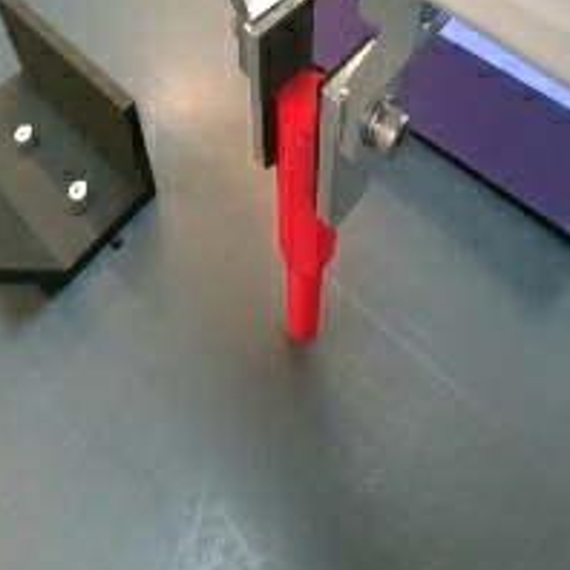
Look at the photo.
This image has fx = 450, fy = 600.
- Point column 557, row 482 further away than the peg located at column 300, row 228?
- Yes
- Quick sanity check: point column 27, row 418 more than 8 centimetres out from the camera?
- Yes
- Tell me the distance from the camera to point column 105, row 162. Report lengths in centimeters. Roughly is fine.
- Approximately 25 centimetres
- Could you estimate how far point column 125, row 38 is from the camera (centimeters)? Roughly is fine.
- Approximately 30 centimetres
